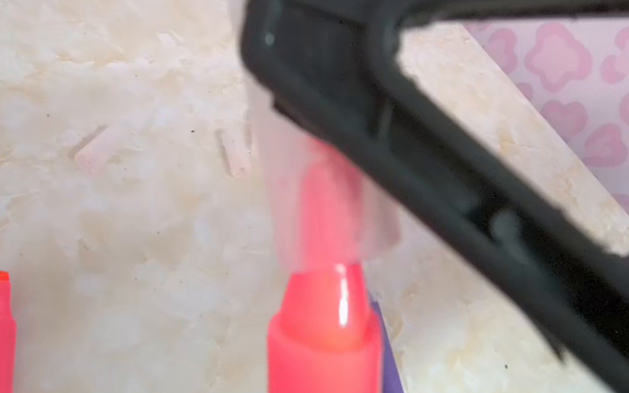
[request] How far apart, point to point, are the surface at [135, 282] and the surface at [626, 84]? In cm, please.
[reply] Approximately 64.2cm
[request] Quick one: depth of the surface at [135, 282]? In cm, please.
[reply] Approximately 31.0cm
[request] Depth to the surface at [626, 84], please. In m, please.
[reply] Approximately 0.658m
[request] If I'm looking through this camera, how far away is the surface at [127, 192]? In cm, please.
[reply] Approximately 33.9cm
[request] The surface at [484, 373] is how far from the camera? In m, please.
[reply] Approximately 0.396m
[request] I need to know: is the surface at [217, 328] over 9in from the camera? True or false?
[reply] True
